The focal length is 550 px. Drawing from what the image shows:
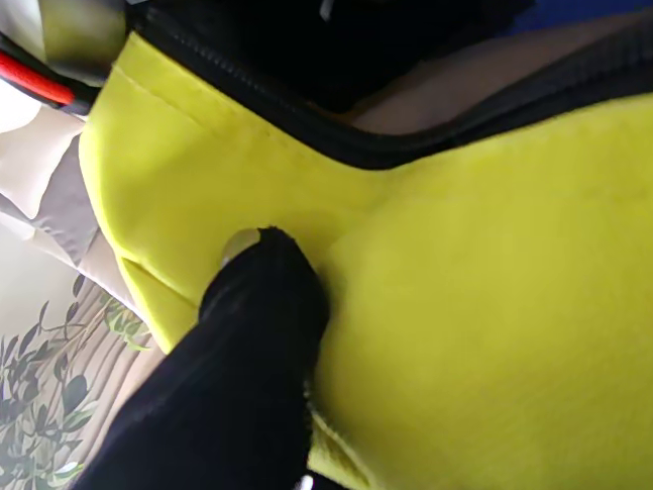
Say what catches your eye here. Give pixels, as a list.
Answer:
- yellow school bag (646, 318)

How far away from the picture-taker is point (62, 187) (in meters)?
0.889

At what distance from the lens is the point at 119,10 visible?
0.422ft

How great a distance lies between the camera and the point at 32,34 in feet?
0.401

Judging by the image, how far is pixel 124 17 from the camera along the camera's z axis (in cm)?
13.0

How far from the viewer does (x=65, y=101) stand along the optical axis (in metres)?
0.132

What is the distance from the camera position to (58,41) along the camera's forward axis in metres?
0.127

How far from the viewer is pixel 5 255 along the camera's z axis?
2.868 ft
